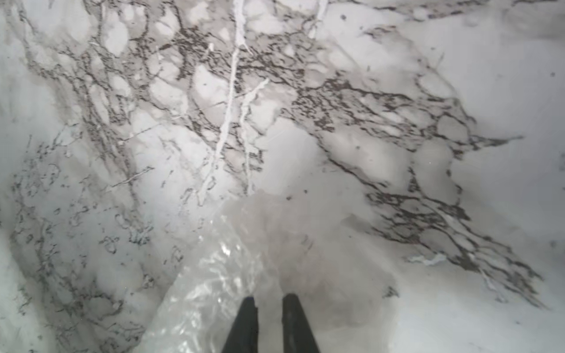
Input: Which is further into the scene, the spot at pixel (396, 143) or the spot at pixel (169, 54)? Reply in plain English.
Output: Between the spot at pixel (169, 54) and the spot at pixel (396, 143), the one that lies farther from the camera is the spot at pixel (169, 54).
Input: Determine whether the spot at pixel (548, 8) is positioned at a distance of less than 7 cm from the camera.
Output: no
Input: Estimate depth: the spot at pixel (80, 28). Answer in cm. Reply in plain English.
Output: The distance between the lens and the spot at pixel (80, 28) is 20.8 cm.
Input: The spot at pixel (163, 139) further away than the spot at pixel (272, 23)?
Output: yes
Input: What's the camera depth reading for the spot at pixel (97, 56) (cm)? Reply in plain English.
Output: The range from the camera to the spot at pixel (97, 56) is 20.2 cm.
Input: Length of the straight line joining the spot at pixel (163, 139) and the spot at pixel (548, 8) (cm)? Reply in plain English.
Output: The Euclidean distance from the spot at pixel (163, 139) to the spot at pixel (548, 8) measures 19.4 cm.
Input: For the log: distance between the spot at pixel (169, 54) and the spot at pixel (272, 23) (cm)? Reply in plain English.
Output: The actual distance between the spot at pixel (169, 54) and the spot at pixel (272, 23) is close to 7.0 cm.
